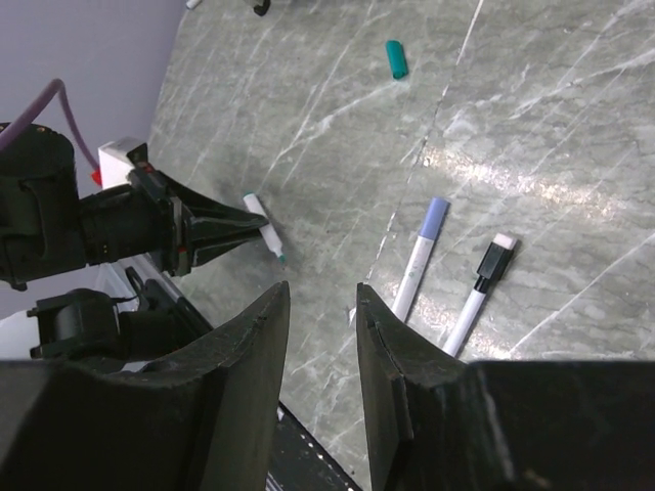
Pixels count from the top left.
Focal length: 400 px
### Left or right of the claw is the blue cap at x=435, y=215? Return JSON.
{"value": "right"}

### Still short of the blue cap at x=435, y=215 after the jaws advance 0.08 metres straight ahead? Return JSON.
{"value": true}

